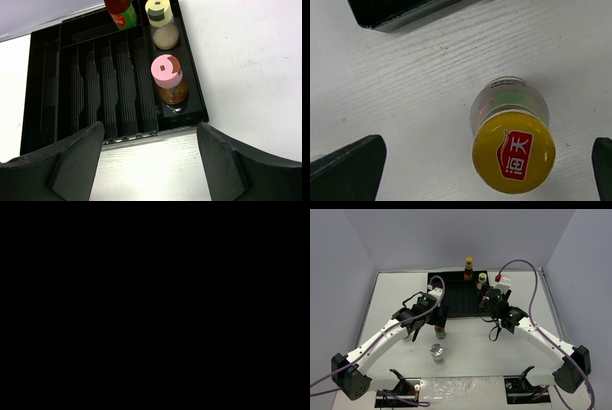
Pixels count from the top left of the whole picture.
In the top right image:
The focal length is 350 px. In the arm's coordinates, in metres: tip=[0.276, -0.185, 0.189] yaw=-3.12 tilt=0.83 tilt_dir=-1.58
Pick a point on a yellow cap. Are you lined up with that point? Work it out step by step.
Yellow cap: pixel (513, 150)
Going straight down, the gripper lands at: (488, 143)
Error right in the picture: about 0.010 m
Error up in the picture: about 0.000 m
Picture right, in the arm's axes = (cos(yaw), sin(yaw)) = (cos(-3.12), sin(-3.12)) = (-1.000, -0.022)
Picture up, in the arm's axes = (-sin(yaw), cos(yaw)) = (0.022, -1.000)
Move = error right * picture right + error up * picture up = 0.010 * (-1.000, -0.022) + 0.000 * (0.022, -1.000) = (-0.010, 0.000) m
Goal = tip + move = (0.276, -0.185) + (-0.010, 0.000) = (0.266, -0.185) m
Length of the move = sqrt((-0.010)^2 + 0.000^2) = 0.010 m
Lined up (within 0.02 m)? 0.010 < 0.02, so yes
